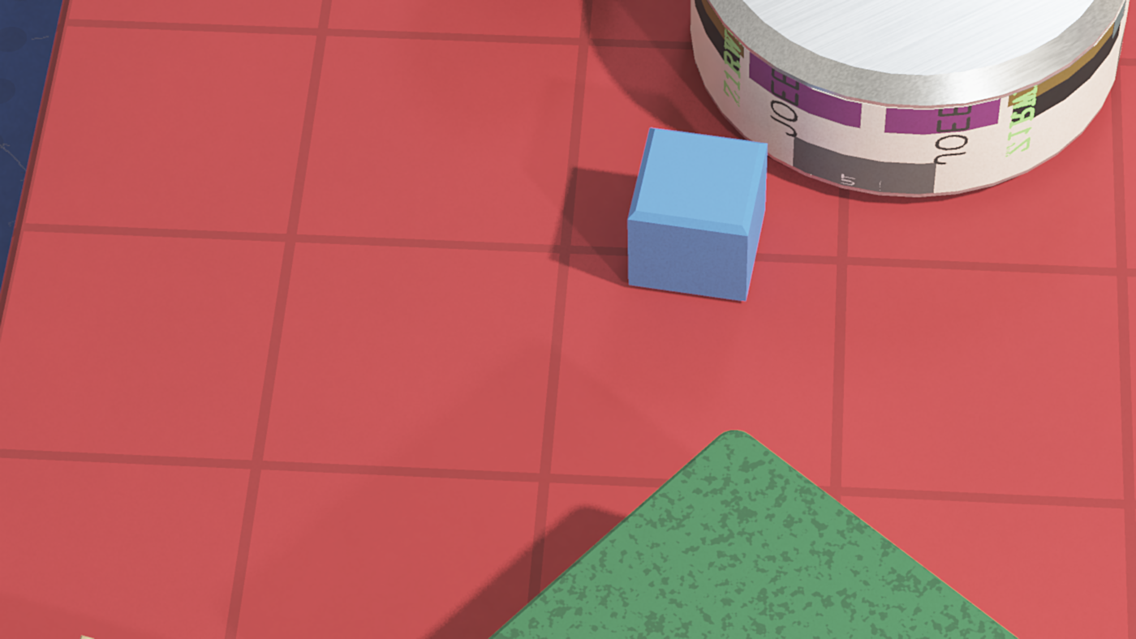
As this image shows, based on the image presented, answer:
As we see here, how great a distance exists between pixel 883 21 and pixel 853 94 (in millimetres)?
16

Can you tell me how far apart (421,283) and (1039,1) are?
5.04 inches

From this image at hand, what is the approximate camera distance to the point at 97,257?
0.65m

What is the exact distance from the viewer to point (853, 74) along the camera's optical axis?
63.3 centimetres

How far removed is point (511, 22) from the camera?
2.257 feet

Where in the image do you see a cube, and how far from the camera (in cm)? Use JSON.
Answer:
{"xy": [697, 214], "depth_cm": 62.8}

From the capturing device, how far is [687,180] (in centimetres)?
63.3

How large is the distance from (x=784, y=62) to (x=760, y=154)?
0.70 inches

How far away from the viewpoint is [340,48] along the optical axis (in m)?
0.69

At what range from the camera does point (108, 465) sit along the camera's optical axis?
2.051 feet

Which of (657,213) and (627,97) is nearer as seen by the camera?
(657,213)

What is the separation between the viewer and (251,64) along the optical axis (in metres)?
0.68

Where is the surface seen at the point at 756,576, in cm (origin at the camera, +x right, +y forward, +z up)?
(3.1, 56.3, -4.2)

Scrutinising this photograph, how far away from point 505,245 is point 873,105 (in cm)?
7.6

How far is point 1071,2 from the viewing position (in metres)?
0.64

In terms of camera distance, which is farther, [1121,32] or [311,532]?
[1121,32]

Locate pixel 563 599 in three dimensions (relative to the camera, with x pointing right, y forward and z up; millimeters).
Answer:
(-1, 561, -46)

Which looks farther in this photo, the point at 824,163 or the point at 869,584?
the point at 824,163
